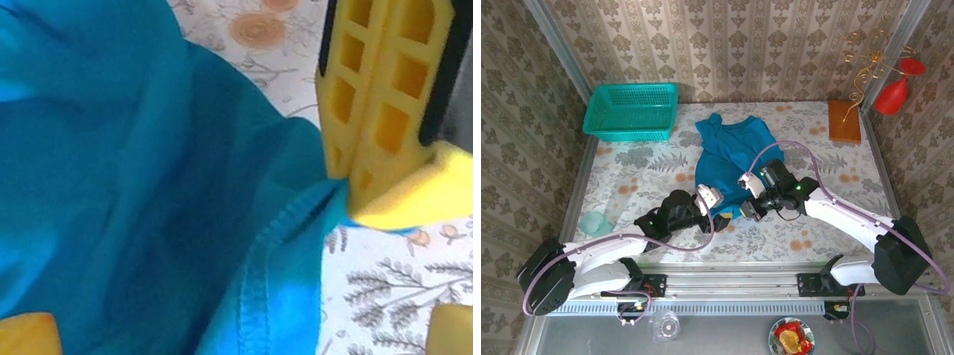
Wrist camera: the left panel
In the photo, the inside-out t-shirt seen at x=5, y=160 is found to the left of the gripper.
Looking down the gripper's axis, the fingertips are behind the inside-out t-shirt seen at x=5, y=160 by 6.4 in.
